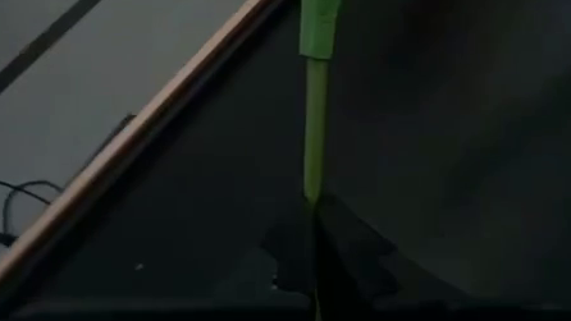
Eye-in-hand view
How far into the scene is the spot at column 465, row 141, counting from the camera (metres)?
0.386 m.
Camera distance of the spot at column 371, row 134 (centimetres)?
39.3 cm.
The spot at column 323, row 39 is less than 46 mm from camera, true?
No.
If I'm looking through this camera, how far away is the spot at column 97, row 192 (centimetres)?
37.9 cm.
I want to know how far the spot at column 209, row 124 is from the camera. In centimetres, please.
40.4 cm.
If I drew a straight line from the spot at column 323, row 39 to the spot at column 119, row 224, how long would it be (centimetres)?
33.3 cm.
